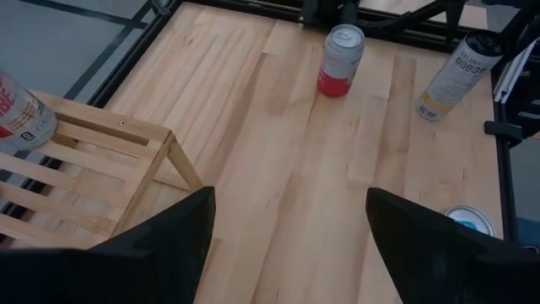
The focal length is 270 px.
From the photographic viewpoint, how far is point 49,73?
1.68 metres

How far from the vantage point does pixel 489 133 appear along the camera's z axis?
1.636 ft

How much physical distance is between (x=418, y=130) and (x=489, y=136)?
0.427ft

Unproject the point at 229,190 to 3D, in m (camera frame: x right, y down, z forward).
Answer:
(-0.069, 0.059, 0.449)

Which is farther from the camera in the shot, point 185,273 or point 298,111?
point 298,111

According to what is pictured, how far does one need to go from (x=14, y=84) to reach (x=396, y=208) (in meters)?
0.34

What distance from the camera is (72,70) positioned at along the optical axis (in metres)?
1.70

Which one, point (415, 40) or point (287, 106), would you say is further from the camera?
point (415, 40)

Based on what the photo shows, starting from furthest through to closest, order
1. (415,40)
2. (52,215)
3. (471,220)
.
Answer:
1. (415,40)
2. (471,220)
3. (52,215)

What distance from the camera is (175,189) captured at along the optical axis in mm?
449

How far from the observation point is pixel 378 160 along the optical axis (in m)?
0.48

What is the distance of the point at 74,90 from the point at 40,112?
1.67 metres

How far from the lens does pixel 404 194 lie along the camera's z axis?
0.45 meters

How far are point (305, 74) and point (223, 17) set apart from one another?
263 mm

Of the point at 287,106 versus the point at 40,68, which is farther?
the point at 40,68

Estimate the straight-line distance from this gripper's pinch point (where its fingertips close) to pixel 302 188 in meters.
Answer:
0.35

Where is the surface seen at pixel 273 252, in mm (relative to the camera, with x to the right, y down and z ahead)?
(3, 146, 404)

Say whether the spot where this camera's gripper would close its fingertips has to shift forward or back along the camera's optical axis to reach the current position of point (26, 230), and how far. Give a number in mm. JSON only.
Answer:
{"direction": "forward", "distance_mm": 140}

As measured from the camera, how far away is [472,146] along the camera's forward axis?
1.605 feet

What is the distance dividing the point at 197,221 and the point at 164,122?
18.49 inches

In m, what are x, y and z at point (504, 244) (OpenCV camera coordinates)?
(0.055, 0.021, 0.063)

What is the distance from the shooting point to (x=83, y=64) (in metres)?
1.72

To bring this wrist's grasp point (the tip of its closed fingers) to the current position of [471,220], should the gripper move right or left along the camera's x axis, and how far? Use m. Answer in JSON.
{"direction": "right", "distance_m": 0.205}

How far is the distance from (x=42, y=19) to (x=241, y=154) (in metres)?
2.33

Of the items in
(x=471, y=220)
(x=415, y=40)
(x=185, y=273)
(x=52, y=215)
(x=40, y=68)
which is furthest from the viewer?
(x=40, y=68)

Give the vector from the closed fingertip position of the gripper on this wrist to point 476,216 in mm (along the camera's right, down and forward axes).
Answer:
(211, 48, 183)

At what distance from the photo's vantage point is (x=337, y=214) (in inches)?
16.97
